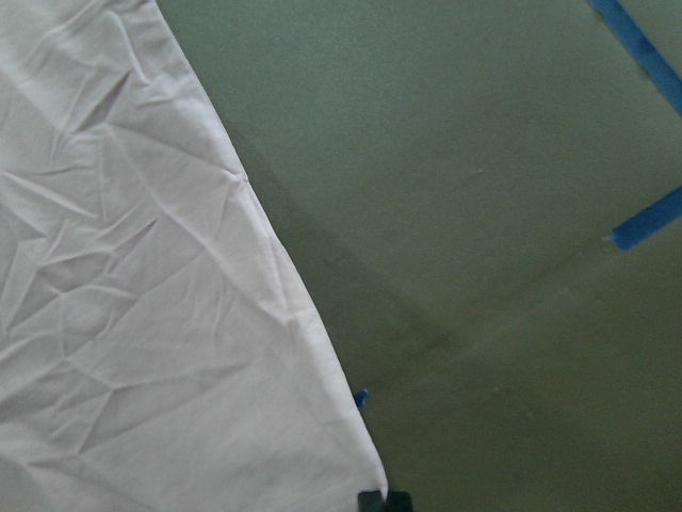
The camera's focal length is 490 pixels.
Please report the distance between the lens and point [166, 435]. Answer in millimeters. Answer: 214mm
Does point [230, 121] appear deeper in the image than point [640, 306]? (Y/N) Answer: Y
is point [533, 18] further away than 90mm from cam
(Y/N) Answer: Y
